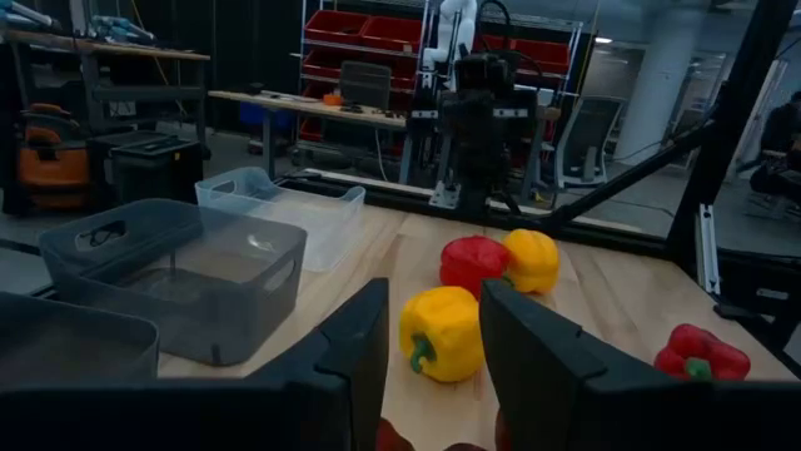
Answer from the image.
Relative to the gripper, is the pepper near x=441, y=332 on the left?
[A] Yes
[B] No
[B]

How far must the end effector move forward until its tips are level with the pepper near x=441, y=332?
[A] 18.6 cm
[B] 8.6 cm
[A]

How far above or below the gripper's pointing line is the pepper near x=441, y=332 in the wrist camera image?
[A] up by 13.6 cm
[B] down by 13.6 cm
[B]

